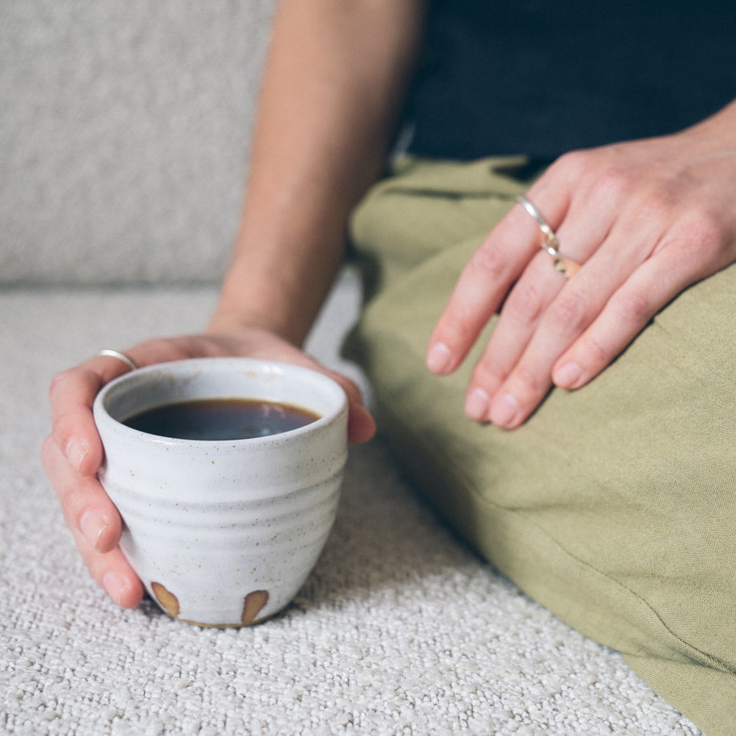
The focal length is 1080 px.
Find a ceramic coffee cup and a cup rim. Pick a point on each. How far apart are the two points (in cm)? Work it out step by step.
Ceramic coffee cup: pixel (223, 487), depth ≈ 34.5 cm
Cup rim: pixel (213, 366), depth ≈ 39.9 cm
Gap in the image plane ≈ 4.1 cm
Depth gap = 39.9 − 34.5 = 5.4 cm
Total distance = √(gap in the image plane² + depth gap²) = √(4.1² + 5.4²) = 6.8 cm
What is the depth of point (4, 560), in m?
0.41
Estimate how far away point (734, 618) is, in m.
0.35
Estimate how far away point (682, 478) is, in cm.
35.5
